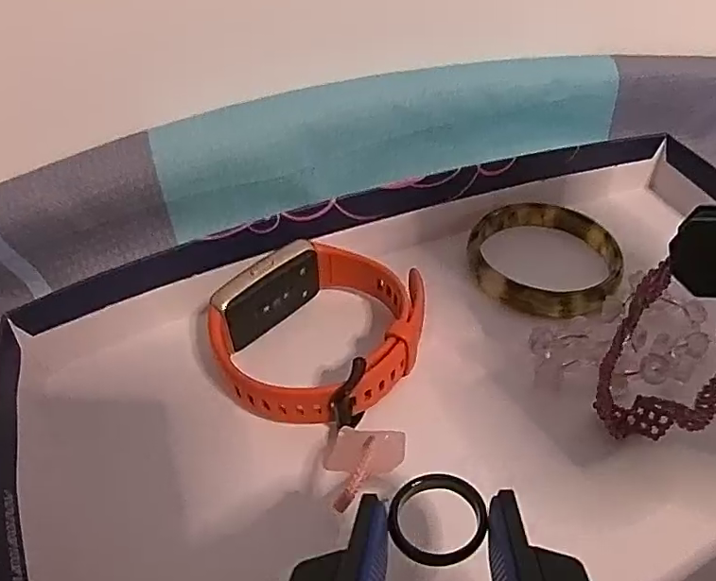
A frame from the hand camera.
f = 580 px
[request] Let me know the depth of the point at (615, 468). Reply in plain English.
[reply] Seen from the camera, the point at (615, 468) lies at a depth of 15.4 cm.
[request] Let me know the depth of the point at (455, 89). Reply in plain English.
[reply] Seen from the camera, the point at (455, 89) lies at a depth of 27.7 cm.
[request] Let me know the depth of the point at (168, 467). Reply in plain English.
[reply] Seen from the camera, the point at (168, 467) lies at a depth of 16.4 cm.
